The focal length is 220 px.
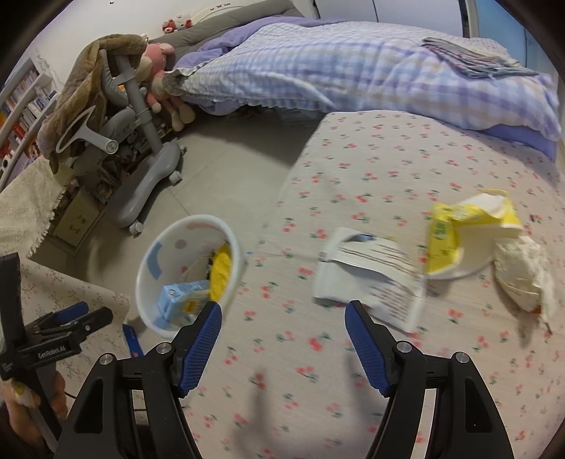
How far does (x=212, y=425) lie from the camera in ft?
0.510

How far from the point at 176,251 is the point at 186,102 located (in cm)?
129.3

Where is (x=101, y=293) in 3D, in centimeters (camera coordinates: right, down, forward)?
(-52.3, 12.8, 44.9)

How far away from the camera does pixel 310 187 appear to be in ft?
0.882

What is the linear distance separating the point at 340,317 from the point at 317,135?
28.8 centimetres

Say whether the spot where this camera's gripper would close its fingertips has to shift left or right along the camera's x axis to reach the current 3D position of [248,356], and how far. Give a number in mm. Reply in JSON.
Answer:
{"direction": "left", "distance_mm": 35}

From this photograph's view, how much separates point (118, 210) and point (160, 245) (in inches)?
33.94

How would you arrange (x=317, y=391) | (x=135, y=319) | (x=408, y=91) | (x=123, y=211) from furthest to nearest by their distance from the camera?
(x=123, y=211) → (x=135, y=319) → (x=408, y=91) → (x=317, y=391)

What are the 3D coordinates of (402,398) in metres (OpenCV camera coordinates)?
(0.036, 0.046, 0.048)

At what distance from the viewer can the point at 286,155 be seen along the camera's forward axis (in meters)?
0.813

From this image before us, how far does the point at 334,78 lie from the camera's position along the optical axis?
15.17 inches

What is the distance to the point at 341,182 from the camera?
0.823 feet

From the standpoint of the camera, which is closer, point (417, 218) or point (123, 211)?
point (417, 218)

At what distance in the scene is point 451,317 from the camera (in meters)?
0.142

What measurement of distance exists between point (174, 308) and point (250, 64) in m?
0.767

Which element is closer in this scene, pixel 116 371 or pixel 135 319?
pixel 116 371

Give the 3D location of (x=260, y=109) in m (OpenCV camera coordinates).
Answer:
(-0.136, -0.782, 1.037)

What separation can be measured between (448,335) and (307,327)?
12.8 cm

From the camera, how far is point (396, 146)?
0.827 ft

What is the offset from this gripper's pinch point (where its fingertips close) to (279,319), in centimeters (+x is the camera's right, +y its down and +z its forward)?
(-0.6, 2.9, 6.6)

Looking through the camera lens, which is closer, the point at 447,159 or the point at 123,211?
the point at 447,159

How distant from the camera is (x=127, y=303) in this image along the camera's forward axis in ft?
1.717

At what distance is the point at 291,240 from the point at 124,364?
0.197 metres

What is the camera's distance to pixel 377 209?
216 millimetres

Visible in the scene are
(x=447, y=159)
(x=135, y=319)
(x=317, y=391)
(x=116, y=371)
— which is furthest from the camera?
(x=135, y=319)

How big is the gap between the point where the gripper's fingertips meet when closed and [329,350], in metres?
0.070

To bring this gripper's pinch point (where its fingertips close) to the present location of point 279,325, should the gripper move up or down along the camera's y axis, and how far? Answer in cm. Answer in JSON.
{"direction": "down", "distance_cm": 3.3}
